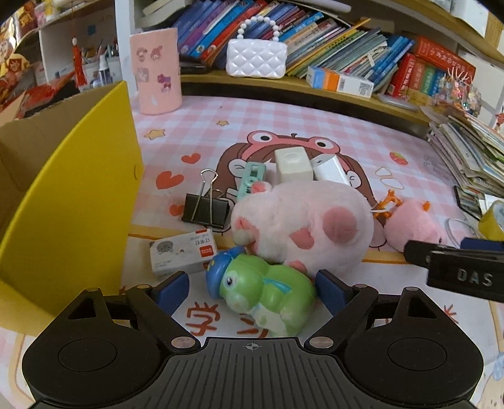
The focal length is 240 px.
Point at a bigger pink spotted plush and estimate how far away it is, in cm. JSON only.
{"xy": [302, 223], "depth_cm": 14.5}
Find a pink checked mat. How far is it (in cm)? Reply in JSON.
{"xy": [315, 126], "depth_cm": 38.0}
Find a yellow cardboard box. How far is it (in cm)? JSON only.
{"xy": [72, 201], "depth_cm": 10.8}
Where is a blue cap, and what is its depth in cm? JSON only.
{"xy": [216, 273], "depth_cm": 14.4}
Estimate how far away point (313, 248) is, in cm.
14.5
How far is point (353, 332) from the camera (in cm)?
6.5
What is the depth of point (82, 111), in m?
0.186
